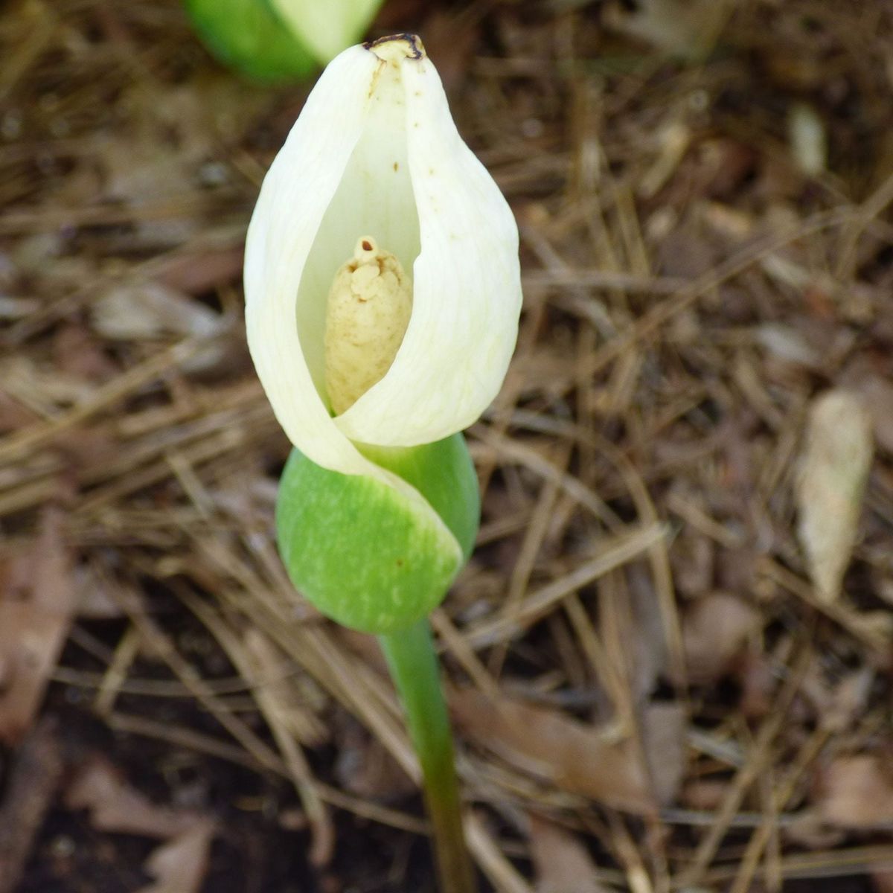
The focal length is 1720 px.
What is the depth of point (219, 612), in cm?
44.8
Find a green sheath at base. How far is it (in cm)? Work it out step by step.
Position in the image: (378, 534)
Opposite edges: (286, 568), (478, 495)
Size in pixels = √((478 − 286)² + (568 − 495)²) = 205 px
Real size ≈ 3.6 cm
Depth = focal length × real size / size in pixels = 1720 × 3.6 / 205 = 30.2 cm
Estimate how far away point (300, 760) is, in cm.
42.6
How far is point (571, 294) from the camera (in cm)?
51.5
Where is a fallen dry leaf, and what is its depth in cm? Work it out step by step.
Position in the image: (833, 485)
Opposite edges: (822, 597), (842, 390)
Size in pixels = √((842 − 822)² + (597 − 390)²) = 208 px
Real size ≈ 5.6 cm
Depth = focal length × real size / size in pixels = 1720 × 5.6 / 208 = 46.3 cm
